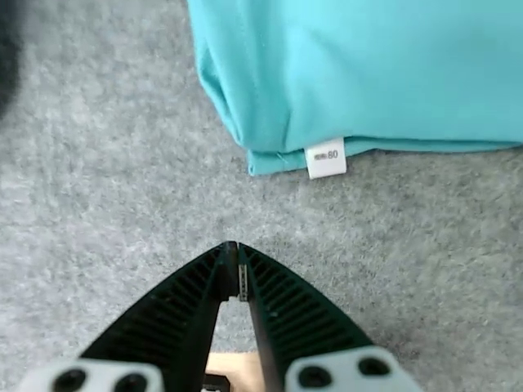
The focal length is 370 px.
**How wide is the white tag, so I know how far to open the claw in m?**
0.015 meters

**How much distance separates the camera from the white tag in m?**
0.141 meters

